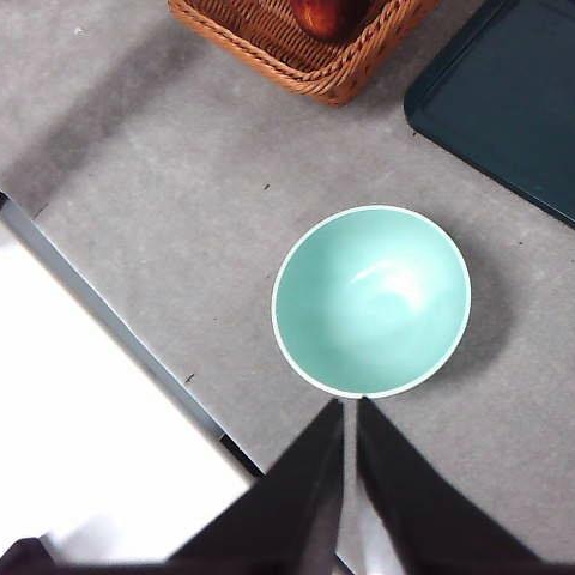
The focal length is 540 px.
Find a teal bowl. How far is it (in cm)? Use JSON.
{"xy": [373, 301], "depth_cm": 37.4}
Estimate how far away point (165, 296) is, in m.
0.416
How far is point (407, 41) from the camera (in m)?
0.442
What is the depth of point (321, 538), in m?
0.087
